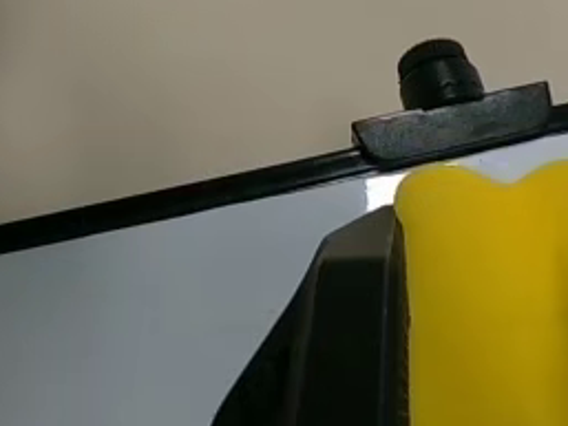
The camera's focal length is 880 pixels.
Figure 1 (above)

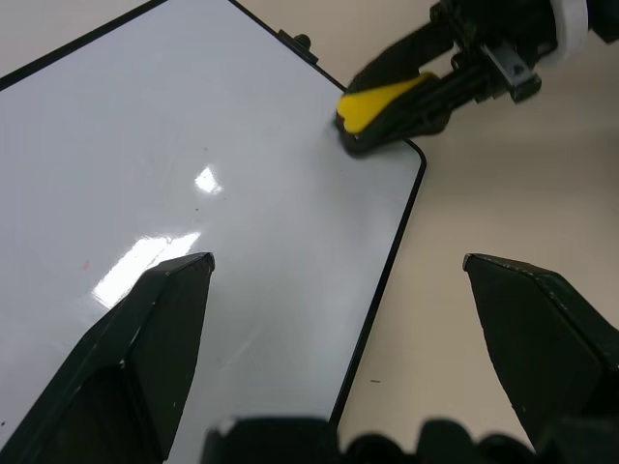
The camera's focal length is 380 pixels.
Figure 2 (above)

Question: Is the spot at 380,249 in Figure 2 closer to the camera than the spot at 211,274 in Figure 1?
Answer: Nope.

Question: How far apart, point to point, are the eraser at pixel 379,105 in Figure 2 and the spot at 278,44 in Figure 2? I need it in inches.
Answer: 2.8 inches.

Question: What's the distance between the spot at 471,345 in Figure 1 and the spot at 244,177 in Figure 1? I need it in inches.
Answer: 1.8 inches.

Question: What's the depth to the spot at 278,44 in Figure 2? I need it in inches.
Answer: 8.6 inches.

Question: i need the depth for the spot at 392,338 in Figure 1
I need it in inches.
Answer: 2.9 inches.

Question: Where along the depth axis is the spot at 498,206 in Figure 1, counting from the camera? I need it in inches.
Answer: 3.8 inches.

